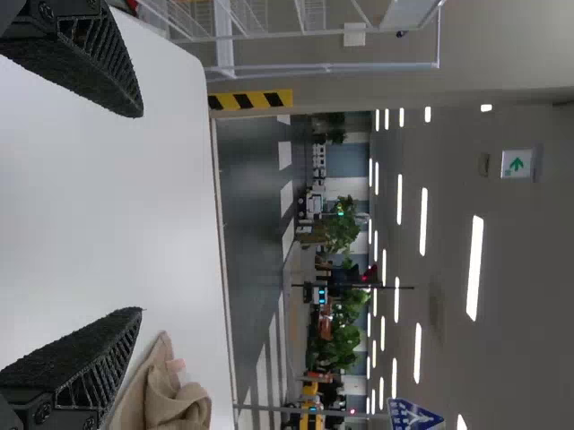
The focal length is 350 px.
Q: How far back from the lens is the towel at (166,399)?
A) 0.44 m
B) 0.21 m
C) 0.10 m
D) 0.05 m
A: A)
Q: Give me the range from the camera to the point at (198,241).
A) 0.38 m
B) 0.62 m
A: B)
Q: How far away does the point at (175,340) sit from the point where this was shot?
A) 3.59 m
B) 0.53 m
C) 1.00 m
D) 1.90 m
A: B)
